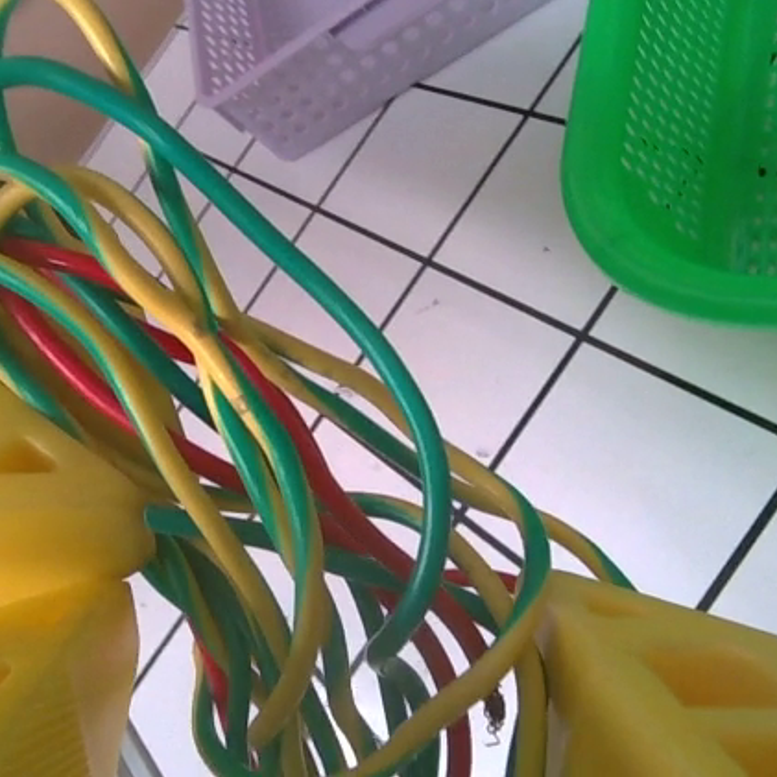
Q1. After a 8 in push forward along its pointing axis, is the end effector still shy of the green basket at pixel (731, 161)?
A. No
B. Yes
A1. B

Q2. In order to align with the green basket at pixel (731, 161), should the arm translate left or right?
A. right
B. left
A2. A

